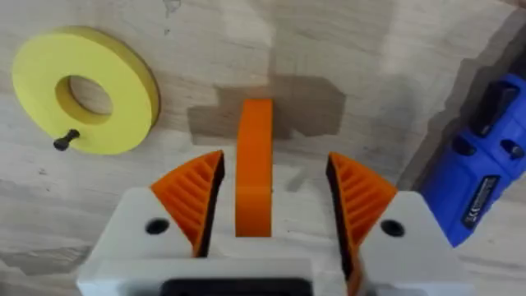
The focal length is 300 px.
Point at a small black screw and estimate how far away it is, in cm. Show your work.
Position in the image: (66, 141)
Edge pixels: (56, 149), (75, 130)
Size in the image = √((75 - 56)² + (149 - 130)²) = 27 px
Real size ≈ 1.7 cm
Distance = focal length × real size / size in the image = 300 × 1.7 / 27 = 18.9 cm
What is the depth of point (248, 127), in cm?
18.2
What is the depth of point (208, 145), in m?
0.237
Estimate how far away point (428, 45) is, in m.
0.189
